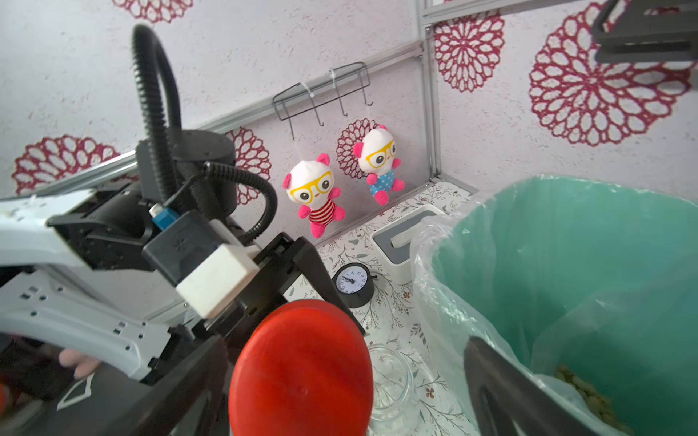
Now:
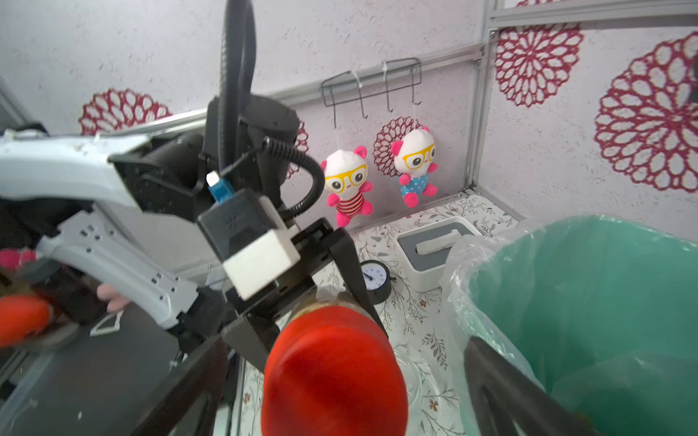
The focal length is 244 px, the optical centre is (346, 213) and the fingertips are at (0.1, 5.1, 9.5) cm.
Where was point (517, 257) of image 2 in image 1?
[475, 228]
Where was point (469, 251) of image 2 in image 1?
[428, 231]
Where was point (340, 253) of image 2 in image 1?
[304, 261]
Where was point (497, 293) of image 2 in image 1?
[462, 267]
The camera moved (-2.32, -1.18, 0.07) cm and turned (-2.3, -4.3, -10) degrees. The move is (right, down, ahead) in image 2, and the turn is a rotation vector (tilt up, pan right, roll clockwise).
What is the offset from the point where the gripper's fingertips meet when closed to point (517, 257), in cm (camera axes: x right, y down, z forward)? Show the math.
In image 1: (475, 228)
Lens distortion: small
With the camera's turn undone = (475, 228) rotated by (2.3, 4.3, 10) degrees = (495, 243)
Disparity in x = 495 − 517 = -22 px
Pixels from centre = 495 − 346 = 149 px
Depth = (focal length × move right − pixels from centre × move ahead) ÷ disparity = (244 × (-2.32) − 149 × 0.07) ÷ (-22) = (-566.08 − 10.43) ÷ (-22) = -576.51 ÷ (-22) = 26.2 cm
Right of the camera ≈ 18.5 cm
Down from the camera ≈ 4.5 cm
From the fingertips = (right, down, depth) − fingertips = (18.5, 4.5, 26.2) − (0.1, 5.1, 9.5) = (18.4, -0.6, 16.7) cm
Would closing now pinch that exact spot? no
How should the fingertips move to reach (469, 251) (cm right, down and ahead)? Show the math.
In image 1: (428, 231)
Lens distortion: small
With the camera's turn undone = (428, 231) rotated by (2.3, 4.3, 10) degrees = (445, 238)
Disparity in x = 445 − 469 = -24 px
Pixels from centre = 445 − 346 = 99 px
Depth = (focal length × move right − pixels from centre × move ahead) ÷ disparity = (244 × (-2.32) − 99 × 0.07) ÷ (-24) = (-566.08 − 6.93) ÷ (-24) = -573.01 ÷ (-24) = 23.9 cm
Right of the camera ≈ 12.0 cm
Down from the camera ≈ 3.5 cm
From the fingertips = (right, down, depth) − fingertips = (12.0, 3.5, 23.9) − (0.1, 5.1, 9.5) = (11.9, -1.6, 14.4) cm
Would closing now pinch that exact spot? no
